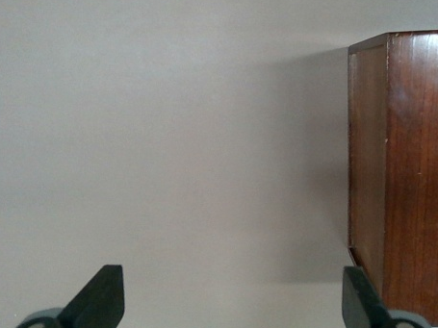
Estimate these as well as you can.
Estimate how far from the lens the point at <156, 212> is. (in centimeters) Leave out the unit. 67.8
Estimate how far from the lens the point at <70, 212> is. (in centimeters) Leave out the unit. 70.2
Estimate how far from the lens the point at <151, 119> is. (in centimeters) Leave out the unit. 63.9
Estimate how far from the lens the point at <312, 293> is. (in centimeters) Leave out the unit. 67.2
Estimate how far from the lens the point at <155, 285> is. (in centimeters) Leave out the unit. 71.3
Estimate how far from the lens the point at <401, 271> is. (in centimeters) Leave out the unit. 41.9
